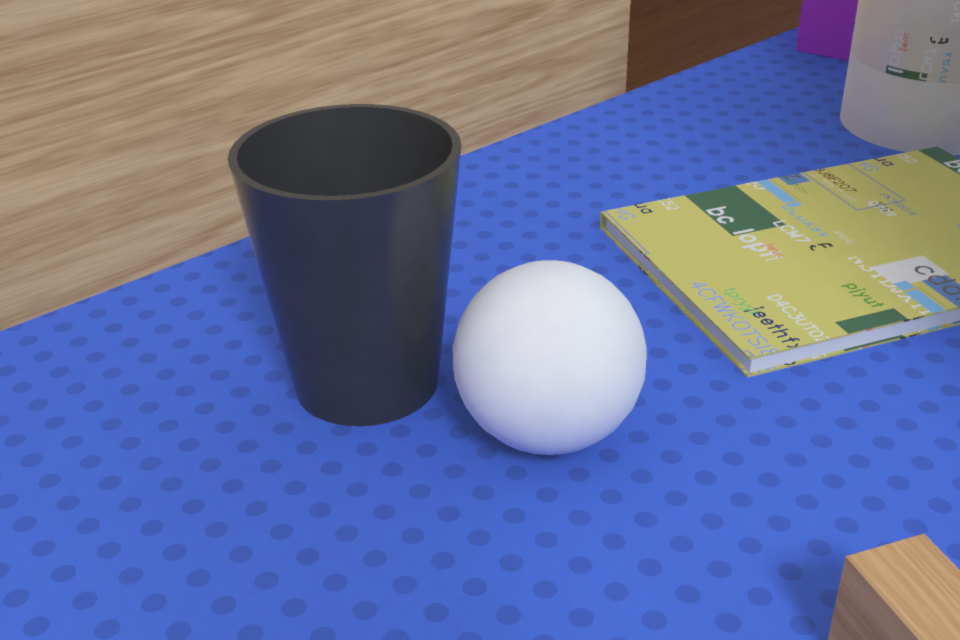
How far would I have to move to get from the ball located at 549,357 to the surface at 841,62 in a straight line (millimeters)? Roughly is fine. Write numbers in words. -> Four hundred fifty-five millimetres.
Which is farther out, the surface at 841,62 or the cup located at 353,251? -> The surface at 841,62.
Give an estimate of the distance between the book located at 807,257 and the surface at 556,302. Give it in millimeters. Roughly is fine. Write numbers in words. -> One hundred seventy-eight millimetres.
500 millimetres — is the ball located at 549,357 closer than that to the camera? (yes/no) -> Yes.
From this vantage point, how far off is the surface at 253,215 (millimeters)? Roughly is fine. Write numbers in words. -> Three hundred sixty-nine millimetres.
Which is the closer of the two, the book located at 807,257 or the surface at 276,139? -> The surface at 276,139.
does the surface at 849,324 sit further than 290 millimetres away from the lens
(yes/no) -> Yes.
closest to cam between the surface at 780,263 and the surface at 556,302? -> The surface at 556,302.
